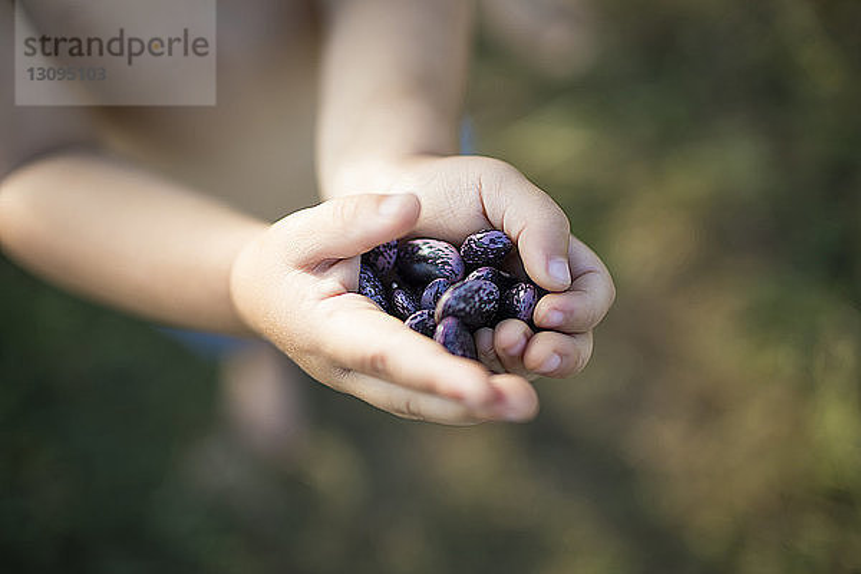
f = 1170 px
(1) What's the real length of the pile of beans at <448, 287>, longest dimension? Give it in centimeters.
Solution: That's around 6.3 cm.
(2) To pick up the purple speckled bean at <429, 261>, how wide is it across? Give it in centimeters.
Solution: Maybe 1.6 cm.
(3) I need the length of the purple speckled bean at <429, 261>. Give it in centimeters.
Solution: close to 2.3 cm
